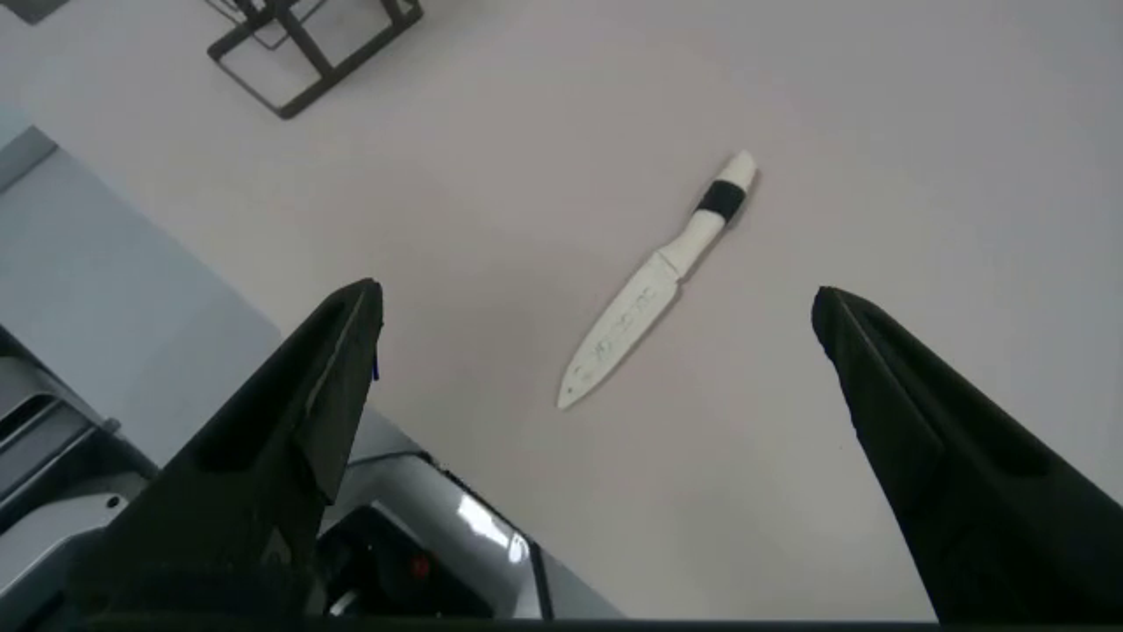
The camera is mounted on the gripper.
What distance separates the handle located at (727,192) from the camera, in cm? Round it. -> 34cm
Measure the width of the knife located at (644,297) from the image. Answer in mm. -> 26mm
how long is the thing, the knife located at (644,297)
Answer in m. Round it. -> 0.19m
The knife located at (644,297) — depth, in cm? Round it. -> 33cm
